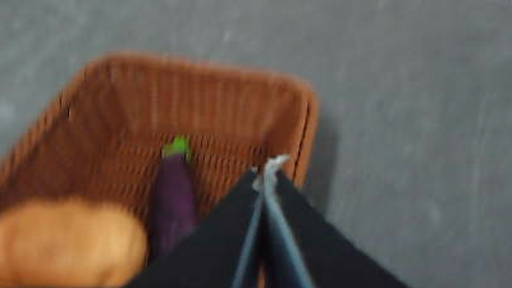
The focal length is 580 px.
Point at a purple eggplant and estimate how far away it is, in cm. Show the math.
Location: (174, 218)
Opposite edges: (151, 197), (193, 197)
Size in pixels = 193 − 151 = 42 px
True size ≈ 2.8 cm
Distance = focal length × true size ÷ size in pixels = 580 × 2.8 ÷ 42 = 38.7 cm
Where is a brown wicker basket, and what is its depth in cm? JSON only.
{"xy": [91, 147], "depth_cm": 44.3}
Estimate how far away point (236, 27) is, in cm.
65.0
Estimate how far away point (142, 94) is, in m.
0.480
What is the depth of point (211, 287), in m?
0.079
